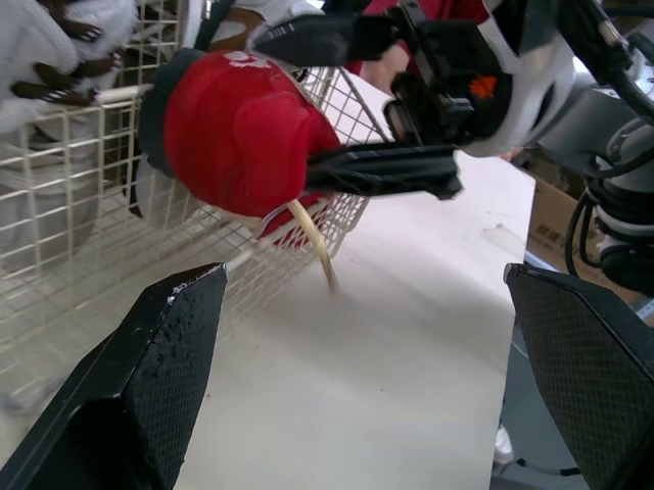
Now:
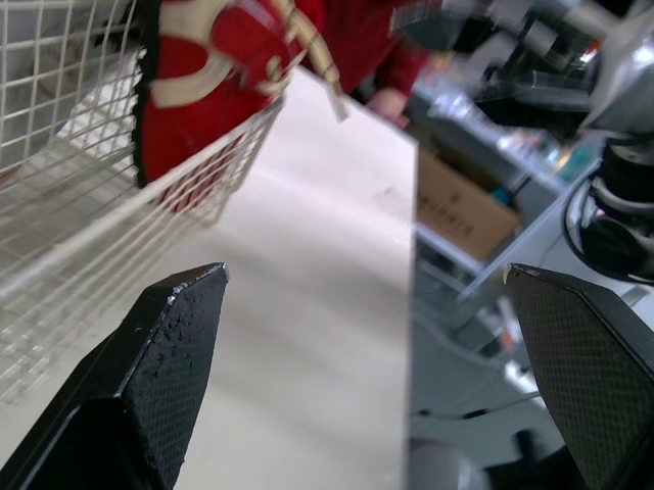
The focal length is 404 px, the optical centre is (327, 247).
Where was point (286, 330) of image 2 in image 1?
[386, 350]
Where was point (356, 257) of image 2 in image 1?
[459, 290]
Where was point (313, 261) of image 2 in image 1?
[416, 292]
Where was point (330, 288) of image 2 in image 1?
[431, 317]
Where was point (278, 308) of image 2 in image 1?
[381, 331]
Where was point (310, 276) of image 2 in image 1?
[412, 305]
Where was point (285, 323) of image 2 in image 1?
[386, 344]
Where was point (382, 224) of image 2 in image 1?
[490, 259]
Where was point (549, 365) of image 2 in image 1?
on the gripper
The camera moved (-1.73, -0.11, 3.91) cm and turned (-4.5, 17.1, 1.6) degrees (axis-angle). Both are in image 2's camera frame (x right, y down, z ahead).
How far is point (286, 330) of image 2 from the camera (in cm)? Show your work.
Match in image 1: (386, 350)
Lens distortion: small
Without the rotation = (386, 350) rotated by (4.5, -17.1, -1.6) degrees = (267, 317)
Parallax in x = 267 - 286 = -19 px
Pixels from centre = 267 - 327 = -60 px
Depth = (focal length * move right - pixels from centre * move ahead) / parallax = (404 * (-1.73) - (-60) * 3.91) / (-19) = (-698.92 - (-234.6)) / (-19) = -464.32 / (-19) = 24.4 cm
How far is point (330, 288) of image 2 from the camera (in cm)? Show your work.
Match in image 1: (431, 317)
Lens distortion: small
Without the rotation = (431, 317) rotated by (4.5, -17.1, -1.6) degrees = (309, 282)
Parallax in x = 309 - 330 = -21 px
Pixels from centre = 309 - 327 = -18 px
Depth = (focal length * move right - pixels from centre * move ahead) / parallax = (404 * (-1.73) - (-18) * 3.91) / (-21) = (-698.92 - (-70.38)) / (-21) = -628.54 / (-21) = 29.9 cm
